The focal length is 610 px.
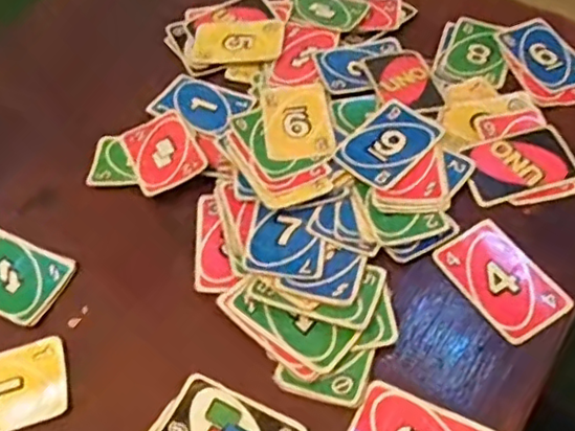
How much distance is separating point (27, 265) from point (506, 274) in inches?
13.37

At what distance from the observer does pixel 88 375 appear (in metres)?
0.40

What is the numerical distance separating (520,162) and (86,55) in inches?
18.95

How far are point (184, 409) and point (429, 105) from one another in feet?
0.99

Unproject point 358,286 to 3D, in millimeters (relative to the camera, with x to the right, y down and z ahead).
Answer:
(48, 47, 409)

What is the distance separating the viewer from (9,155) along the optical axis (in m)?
0.56

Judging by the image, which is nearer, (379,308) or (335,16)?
(379,308)

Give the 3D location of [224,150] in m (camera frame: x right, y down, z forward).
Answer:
(-0.050, -0.052, 0.484)

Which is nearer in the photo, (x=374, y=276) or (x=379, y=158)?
(x=374, y=276)

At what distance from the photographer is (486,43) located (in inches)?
21.71

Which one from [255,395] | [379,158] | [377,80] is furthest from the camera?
[377,80]

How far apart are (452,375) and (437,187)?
0.462 feet

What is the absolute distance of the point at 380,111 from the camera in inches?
19.67

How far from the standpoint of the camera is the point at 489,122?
1.612ft

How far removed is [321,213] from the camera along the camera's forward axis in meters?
0.45

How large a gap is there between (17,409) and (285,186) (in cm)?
23.4

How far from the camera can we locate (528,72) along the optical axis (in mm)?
526

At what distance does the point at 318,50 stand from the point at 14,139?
0.29m

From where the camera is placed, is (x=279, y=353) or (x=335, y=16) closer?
(x=279, y=353)

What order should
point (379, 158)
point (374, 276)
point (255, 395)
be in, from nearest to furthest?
point (255, 395), point (374, 276), point (379, 158)

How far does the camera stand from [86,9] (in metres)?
0.68

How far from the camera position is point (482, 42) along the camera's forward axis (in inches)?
21.74

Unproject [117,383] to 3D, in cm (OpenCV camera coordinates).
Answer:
(-10.9, 10.8, 39.3)
